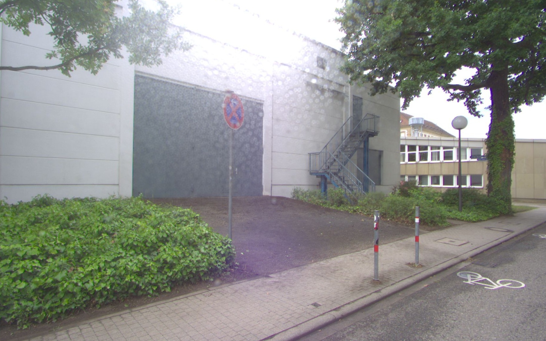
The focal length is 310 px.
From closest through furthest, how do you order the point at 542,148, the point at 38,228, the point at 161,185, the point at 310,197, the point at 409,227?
the point at 38,228
the point at 409,227
the point at 161,185
the point at 310,197
the point at 542,148

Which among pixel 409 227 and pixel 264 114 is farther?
pixel 264 114

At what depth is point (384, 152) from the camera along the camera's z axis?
21240 millimetres

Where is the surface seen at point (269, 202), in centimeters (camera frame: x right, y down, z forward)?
(-15, 118, 1200)

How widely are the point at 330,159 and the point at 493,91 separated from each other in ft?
26.4

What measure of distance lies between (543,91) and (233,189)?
17.4m

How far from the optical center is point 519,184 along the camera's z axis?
27921 mm

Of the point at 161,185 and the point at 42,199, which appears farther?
the point at 161,185

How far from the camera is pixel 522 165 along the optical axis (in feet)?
91.2

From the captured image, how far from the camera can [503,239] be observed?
874cm

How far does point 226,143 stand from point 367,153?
9387 mm

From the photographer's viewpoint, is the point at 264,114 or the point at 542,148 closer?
the point at 264,114

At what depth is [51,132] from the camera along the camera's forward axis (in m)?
8.90

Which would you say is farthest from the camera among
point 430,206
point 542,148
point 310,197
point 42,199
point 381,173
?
point 542,148

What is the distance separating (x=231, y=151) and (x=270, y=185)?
2539 millimetres

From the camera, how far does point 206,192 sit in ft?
40.4

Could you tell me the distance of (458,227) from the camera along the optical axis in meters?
10.2

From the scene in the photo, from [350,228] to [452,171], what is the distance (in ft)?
92.5

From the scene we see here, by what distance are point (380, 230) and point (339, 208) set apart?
3.14m

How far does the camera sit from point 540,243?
8441 mm

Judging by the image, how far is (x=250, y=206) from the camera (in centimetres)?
1077

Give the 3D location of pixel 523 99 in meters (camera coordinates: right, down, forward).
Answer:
(14.62, -4.01, 18.57)

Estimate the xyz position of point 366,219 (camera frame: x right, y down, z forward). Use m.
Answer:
(3.04, 1.53, 10.12)
